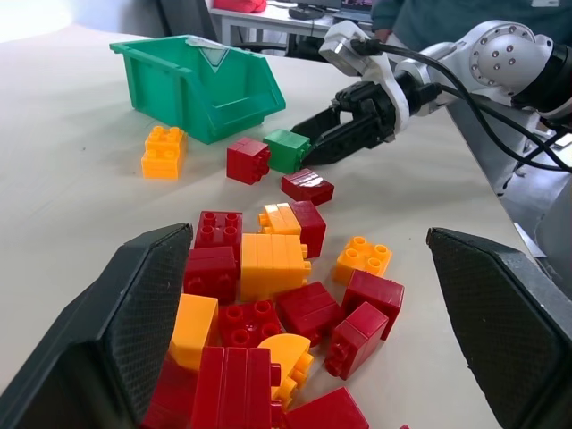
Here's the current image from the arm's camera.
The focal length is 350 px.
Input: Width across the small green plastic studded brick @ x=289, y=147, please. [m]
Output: 0.036 m.
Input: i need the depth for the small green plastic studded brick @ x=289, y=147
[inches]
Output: 13.6 in.
